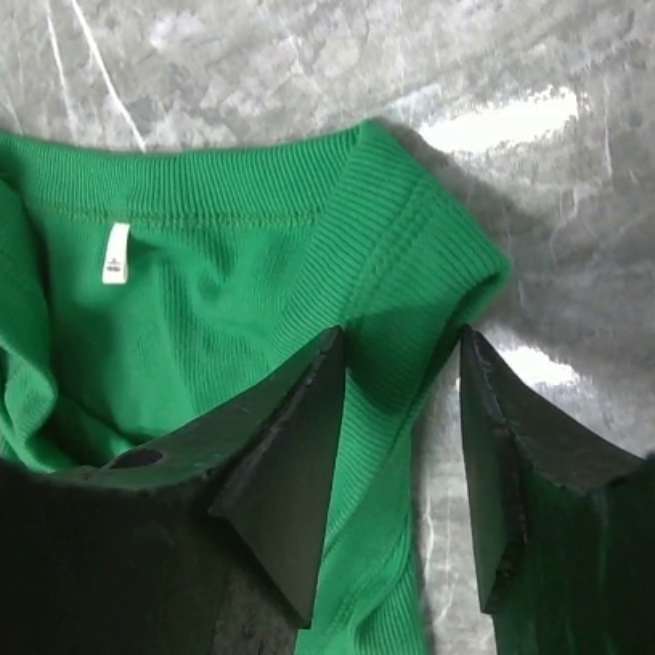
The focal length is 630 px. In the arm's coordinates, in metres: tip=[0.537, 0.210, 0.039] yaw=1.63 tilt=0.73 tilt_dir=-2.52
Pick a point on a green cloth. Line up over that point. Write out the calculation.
Green cloth: pixel (268, 246)
Going straight down, the gripper lands at: (399, 344)
Error right in the picture ≈ -0.047 m
Error up in the picture ≈ 0.016 m
Picture right, in the arm's axes = (cos(yaw), sin(yaw)) = (cos(1.63), sin(1.63)) = (-0.059, 0.998)
Picture up, in the arm's axes = (-sin(yaw), cos(yaw)) = (-0.998, -0.059)
Move = error right × picture right + error up × picture up = -0.047 × (-0.059, 0.998) + 0.016 × (-0.998, -0.059) = (-0.013, -0.048) m
Goal = tip + move = (0.537, 0.210) + (-0.013, -0.048) = (0.524, 0.162) m
Distance to move = √((-0.013)² + (-0.048)²) = 0.050 m
Lined up before the move (within 0.02 m)? 0.050 ≥ 0.02, so no
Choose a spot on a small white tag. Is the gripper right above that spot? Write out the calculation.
Small white tag: pixel (114, 268)
Going straight down, the gripper lands at: (399, 344)
Error right in the picture ≈ -0.100 m
Error up in the picture ≈ 0.006 m
Picture right, in the arm's axes = (cos(yaw), sin(yaw)) = (cos(1.63), sin(1.63)) = (-0.059, 0.998)
Picture up, in the arm's axes = (-sin(yaw), cos(yaw)) = (-0.998, -0.059)
Move = error right × picture right + error up × picture up = -0.100 × (-0.059, 0.998) + 0.006 × (-0.998, -0.059) = (0.000, -0.100) m
Goal = tip + move = (0.537, 0.210) + (0.000, -0.100) = (0.537, 0.110) m
Distance to move = √(0.000² + (-0.100)²) = 0.100 m
Lined up (within 0.02 m)? 0.100 ≥ 0.02, so no
